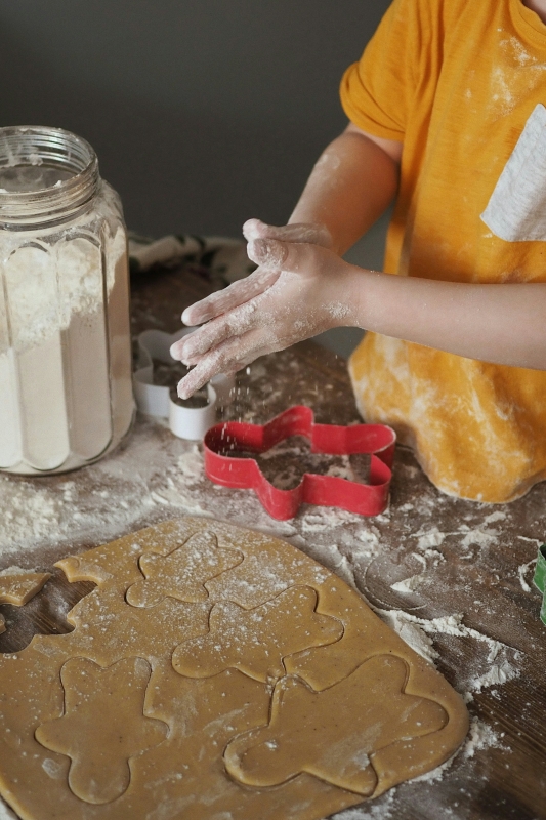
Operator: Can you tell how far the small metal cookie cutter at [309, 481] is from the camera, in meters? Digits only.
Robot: 0.757
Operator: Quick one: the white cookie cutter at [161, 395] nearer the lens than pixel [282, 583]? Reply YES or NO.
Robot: NO
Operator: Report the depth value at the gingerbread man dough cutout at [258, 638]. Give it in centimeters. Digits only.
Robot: 67.1
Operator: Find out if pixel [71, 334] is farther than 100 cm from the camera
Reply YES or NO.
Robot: NO
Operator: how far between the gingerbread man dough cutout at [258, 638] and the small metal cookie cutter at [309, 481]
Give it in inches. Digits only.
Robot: 4.6
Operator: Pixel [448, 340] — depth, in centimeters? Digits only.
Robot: 71.5
